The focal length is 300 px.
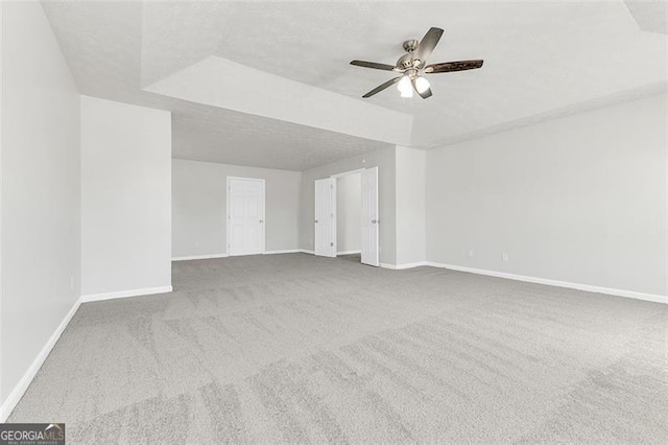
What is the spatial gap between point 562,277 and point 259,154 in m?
6.04

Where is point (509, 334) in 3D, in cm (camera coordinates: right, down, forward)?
(155, 99, 263)

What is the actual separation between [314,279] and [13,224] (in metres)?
3.81

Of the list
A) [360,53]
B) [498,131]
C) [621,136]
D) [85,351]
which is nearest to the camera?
[85,351]

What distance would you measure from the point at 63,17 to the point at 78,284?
272 centimetres

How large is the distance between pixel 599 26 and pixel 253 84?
3764 mm

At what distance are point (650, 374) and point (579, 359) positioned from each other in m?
0.37

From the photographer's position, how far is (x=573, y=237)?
4406mm

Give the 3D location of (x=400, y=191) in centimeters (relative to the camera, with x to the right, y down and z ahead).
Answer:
(134, -62, 604)

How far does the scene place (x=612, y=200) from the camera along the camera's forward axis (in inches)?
159

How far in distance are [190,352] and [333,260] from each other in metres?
5.08

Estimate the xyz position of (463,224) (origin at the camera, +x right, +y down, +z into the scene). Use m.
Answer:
(2.55, 0.03, 5.84)

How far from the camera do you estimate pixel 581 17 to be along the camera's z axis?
110 inches

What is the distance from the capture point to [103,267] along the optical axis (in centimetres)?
370

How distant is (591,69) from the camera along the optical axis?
348cm

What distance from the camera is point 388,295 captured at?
13.2 ft

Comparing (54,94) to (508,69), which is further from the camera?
(508,69)

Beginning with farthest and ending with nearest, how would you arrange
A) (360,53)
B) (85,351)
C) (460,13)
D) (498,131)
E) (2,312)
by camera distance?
1. (498,131)
2. (360,53)
3. (460,13)
4. (85,351)
5. (2,312)

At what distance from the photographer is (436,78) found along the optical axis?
3.97m

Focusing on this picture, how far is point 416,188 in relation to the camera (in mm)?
6355

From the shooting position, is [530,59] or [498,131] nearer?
[530,59]

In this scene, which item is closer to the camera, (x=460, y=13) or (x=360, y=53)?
(x=460, y=13)

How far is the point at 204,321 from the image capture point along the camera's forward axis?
2.96 meters
